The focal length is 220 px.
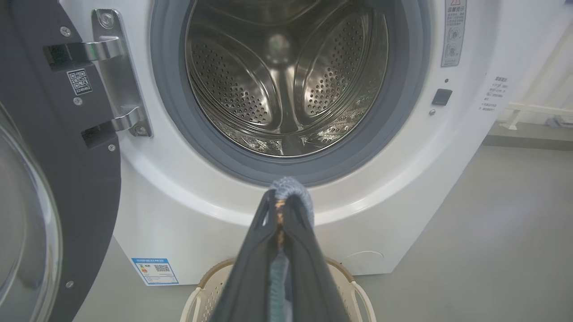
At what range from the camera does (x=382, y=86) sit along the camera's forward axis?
305 mm

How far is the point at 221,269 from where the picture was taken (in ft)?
1.325

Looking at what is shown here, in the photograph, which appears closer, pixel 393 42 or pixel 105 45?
pixel 105 45

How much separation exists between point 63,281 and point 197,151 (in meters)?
0.182

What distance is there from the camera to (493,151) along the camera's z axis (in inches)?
43.06

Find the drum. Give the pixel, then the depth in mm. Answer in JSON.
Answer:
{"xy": [287, 84], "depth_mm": 560}

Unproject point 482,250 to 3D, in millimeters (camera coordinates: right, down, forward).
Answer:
(569, 277, 616)

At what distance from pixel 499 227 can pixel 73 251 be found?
1.027m

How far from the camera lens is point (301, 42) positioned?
50.2 centimetres

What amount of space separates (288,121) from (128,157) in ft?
1.352

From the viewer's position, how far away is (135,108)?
241mm

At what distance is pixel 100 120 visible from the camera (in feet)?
0.670

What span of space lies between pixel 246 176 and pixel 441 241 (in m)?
0.635

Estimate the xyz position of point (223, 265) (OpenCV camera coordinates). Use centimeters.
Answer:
(-11.5, 20.4, 40.6)

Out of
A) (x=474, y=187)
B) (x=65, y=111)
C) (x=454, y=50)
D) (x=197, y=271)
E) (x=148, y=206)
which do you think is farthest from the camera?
(x=474, y=187)

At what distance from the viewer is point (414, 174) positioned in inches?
13.46

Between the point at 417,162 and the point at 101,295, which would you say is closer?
the point at 417,162

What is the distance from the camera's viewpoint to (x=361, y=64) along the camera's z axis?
54.2 cm

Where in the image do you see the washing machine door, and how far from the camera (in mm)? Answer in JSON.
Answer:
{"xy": [53, 178], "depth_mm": 172}
